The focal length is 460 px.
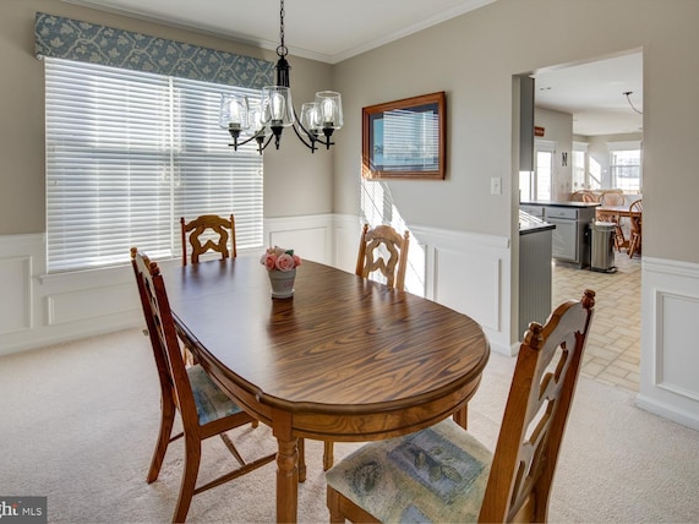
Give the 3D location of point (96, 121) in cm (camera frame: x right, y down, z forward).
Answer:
(-190, -105, 345)

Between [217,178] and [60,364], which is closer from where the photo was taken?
[60,364]

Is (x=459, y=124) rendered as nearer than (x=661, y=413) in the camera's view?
No

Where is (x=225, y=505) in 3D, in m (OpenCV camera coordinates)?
(-0.49, 0.96, 1.80)

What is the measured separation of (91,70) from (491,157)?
2.99 m

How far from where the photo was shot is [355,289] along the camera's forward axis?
87.9 inches

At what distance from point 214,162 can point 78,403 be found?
2.29 meters

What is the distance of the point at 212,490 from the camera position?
188 centimetres

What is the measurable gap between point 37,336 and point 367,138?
3.14 meters

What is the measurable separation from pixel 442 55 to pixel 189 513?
338 centimetres

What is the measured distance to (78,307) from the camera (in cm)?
351

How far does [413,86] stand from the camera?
12.5 feet

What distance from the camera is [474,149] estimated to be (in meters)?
3.35

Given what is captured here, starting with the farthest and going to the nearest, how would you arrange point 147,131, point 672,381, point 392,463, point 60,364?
point 147,131, point 60,364, point 672,381, point 392,463

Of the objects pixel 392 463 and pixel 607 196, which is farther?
pixel 607 196

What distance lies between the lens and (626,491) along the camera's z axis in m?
1.86

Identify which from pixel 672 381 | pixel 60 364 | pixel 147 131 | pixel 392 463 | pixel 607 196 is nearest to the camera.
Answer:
pixel 392 463

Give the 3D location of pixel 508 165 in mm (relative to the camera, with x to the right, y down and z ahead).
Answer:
(1094, -660, 3122)

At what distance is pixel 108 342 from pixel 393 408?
10.2ft

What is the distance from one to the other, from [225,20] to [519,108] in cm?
239

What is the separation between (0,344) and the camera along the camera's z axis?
321 centimetres

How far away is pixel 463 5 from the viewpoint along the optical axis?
3.26 meters

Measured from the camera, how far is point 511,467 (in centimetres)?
92
